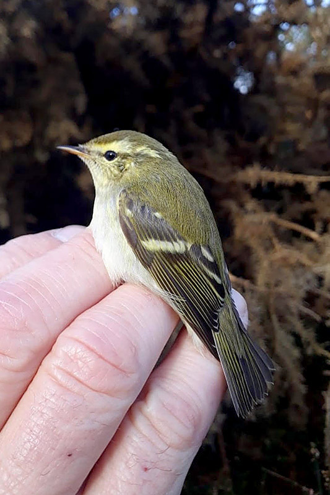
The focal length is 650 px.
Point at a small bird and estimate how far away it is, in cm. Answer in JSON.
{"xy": [171, 249], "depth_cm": 16.3}
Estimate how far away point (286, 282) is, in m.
0.20
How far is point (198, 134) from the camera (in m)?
0.24
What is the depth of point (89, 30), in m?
0.21
